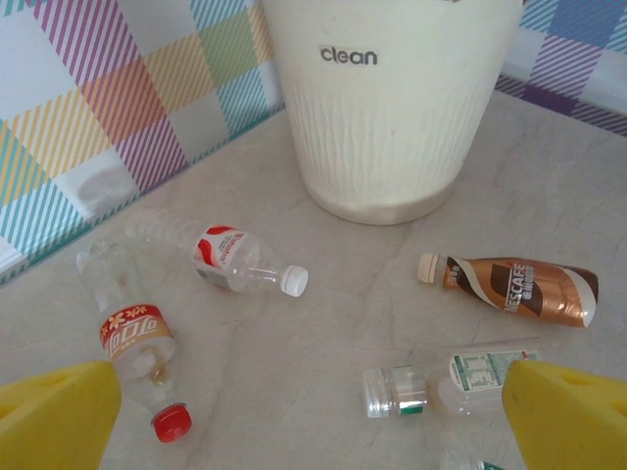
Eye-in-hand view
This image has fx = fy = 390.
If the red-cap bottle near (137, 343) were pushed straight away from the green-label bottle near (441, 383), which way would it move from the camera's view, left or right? left
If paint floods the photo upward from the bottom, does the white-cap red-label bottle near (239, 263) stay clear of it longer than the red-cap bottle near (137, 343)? yes
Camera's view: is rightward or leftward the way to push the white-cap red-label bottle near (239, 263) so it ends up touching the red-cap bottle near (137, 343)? leftward
